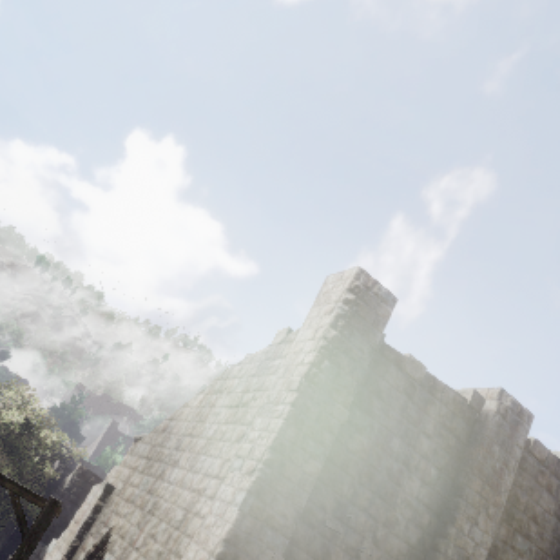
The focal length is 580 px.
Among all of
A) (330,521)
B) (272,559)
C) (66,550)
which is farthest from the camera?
(66,550)

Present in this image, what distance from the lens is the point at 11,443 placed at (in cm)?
2325

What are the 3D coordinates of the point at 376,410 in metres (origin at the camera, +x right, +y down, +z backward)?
(2.17, 3.09, -13.47)

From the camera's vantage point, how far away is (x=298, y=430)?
11938 millimetres

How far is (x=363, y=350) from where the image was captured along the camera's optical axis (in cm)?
1314

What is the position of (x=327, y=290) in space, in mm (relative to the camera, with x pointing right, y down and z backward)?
(1077, 345, -14095)

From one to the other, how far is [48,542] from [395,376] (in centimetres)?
1670

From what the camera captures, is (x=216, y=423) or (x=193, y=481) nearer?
(x=193, y=481)

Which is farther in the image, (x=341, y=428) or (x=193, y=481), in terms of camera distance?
(x=193, y=481)

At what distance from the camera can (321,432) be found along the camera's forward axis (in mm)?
12205

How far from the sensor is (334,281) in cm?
1409

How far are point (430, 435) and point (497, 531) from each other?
10.1ft

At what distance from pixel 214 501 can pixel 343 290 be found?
17.9 ft

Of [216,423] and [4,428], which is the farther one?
[4,428]

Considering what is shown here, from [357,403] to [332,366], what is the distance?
1275mm

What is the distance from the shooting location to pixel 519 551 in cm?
1468

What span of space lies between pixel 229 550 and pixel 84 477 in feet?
48.3

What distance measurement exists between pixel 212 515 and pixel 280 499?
4.86 ft

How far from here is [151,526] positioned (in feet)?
47.6

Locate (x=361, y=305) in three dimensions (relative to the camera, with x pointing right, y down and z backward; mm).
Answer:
(1797, 657, -13375)

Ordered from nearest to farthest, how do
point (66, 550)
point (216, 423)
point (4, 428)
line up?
point (216, 423), point (66, 550), point (4, 428)

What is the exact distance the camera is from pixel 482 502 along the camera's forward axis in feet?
45.6

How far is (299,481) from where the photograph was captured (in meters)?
11.7
